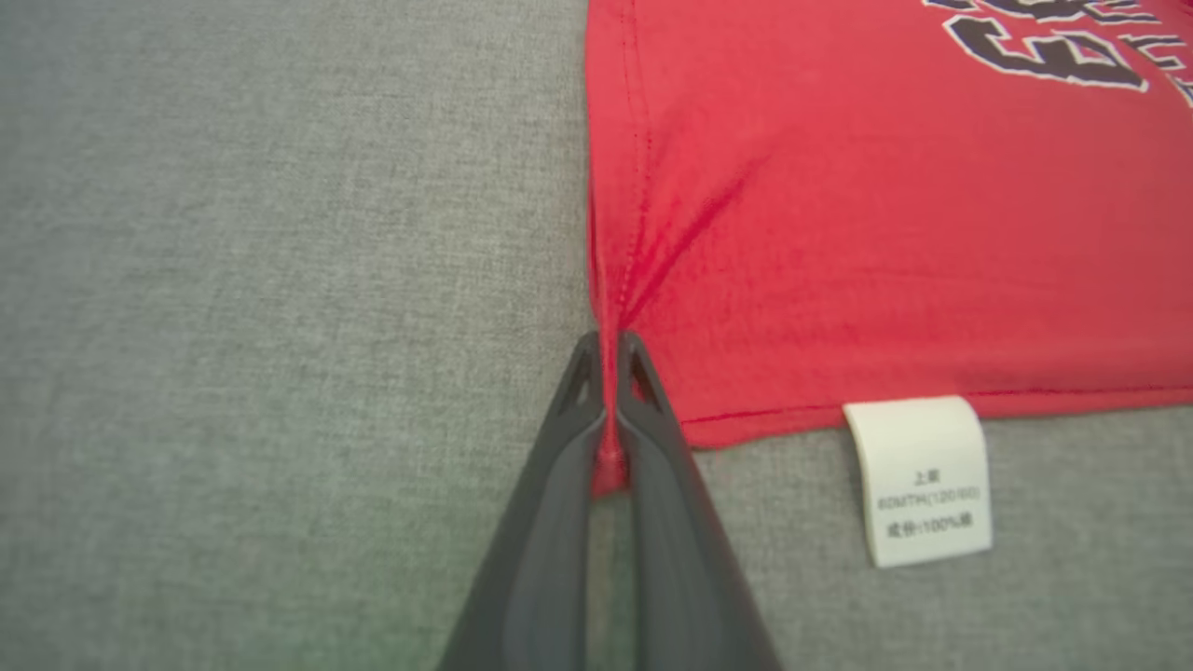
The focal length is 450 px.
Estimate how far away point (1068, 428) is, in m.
0.098
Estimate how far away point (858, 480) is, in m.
0.091
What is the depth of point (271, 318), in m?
0.098
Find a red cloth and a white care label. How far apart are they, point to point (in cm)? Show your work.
Red cloth: at (892, 212), depth: about 12.1 cm
White care label: at (917, 434), depth: about 9.0 cm
Difference across the image: about 5.4 cm
Depth difference = 12.1 - 9.0 = 3.1 cm
Total distance = sqrt(difference across the image^2 + depth difference^2) = sqrt(5.4^2 + 3.1^2) = 6.2 cm
